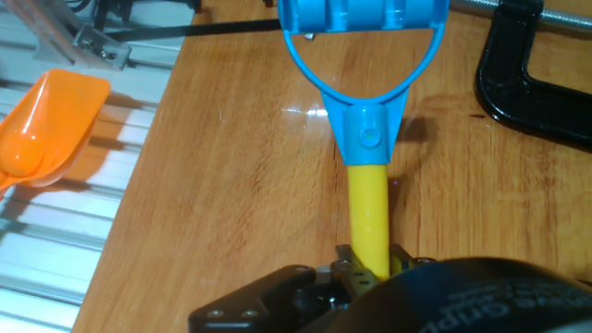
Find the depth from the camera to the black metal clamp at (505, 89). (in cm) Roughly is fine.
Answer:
36
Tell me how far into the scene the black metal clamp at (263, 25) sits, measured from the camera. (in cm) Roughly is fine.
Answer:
42
